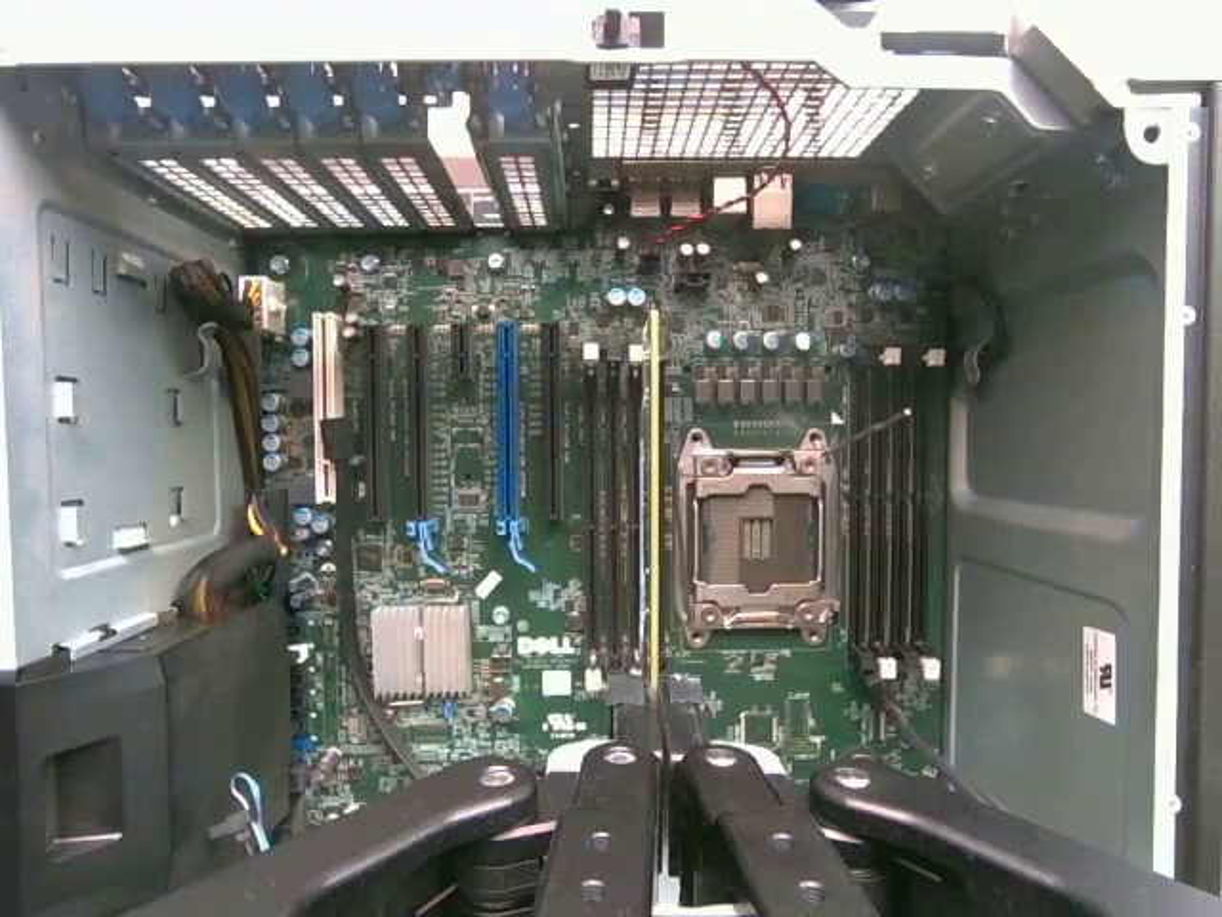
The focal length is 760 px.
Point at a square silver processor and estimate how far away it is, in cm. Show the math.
Location: (757, 507)
Endpoints: (757, 449), (757, 629)
Span in pixels = 629 - 449 = 180 px
Actual span ~ 8.4 cm
Depth = focal length * actual span / span in pixels = 760 * 8.4 / 180 = 35.5 cm
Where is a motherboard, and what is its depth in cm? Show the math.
Location: (503, 367)
Endpoints: (292, 530), (943, 478)
Span in pixels = sqrt((943 - 292)**2 + (530 - 478)**2) = 653 px
Actual span ~ 30.6 cm
Depth = focal length * actual span / span in pixels = 760 * 30.6 / 653 = 35.6 cm
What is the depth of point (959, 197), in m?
0.286
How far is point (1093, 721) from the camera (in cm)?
25.7
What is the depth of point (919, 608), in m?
0.357
